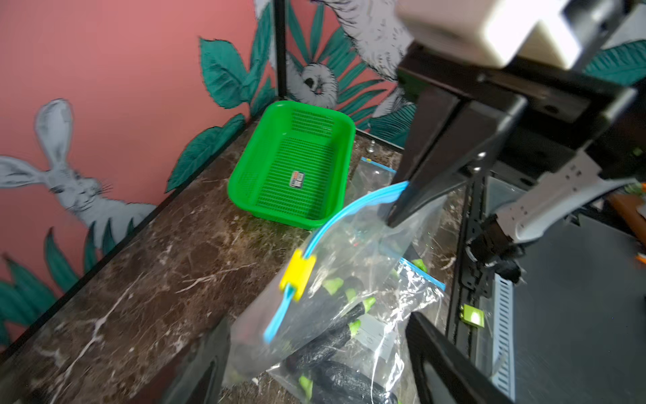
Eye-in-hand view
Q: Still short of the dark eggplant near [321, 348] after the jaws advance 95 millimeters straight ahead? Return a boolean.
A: true
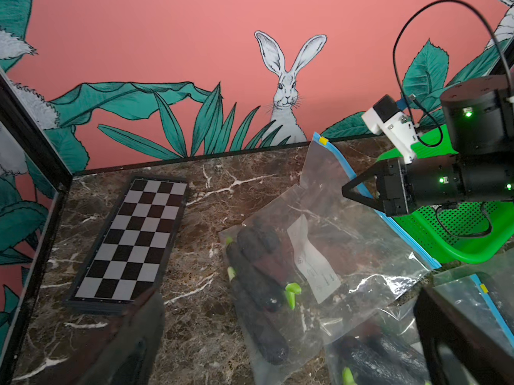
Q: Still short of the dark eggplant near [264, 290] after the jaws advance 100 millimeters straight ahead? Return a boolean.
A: true
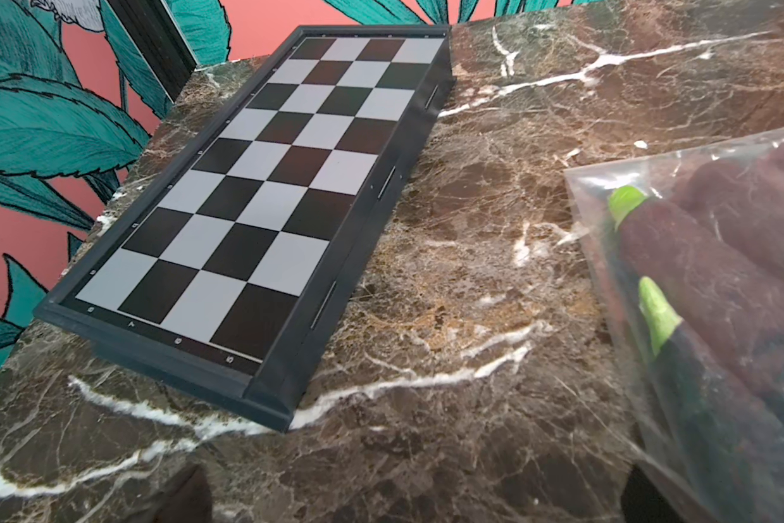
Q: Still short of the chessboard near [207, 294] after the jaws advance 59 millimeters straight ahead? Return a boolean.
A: true
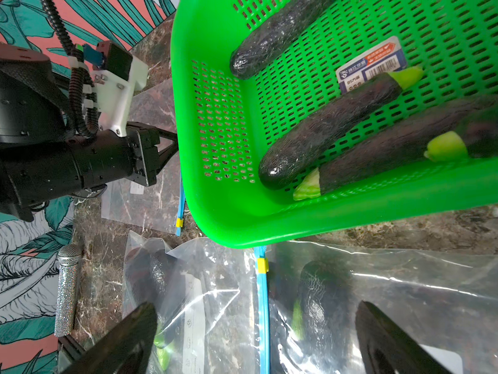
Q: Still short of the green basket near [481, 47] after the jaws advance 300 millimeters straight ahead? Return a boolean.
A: false
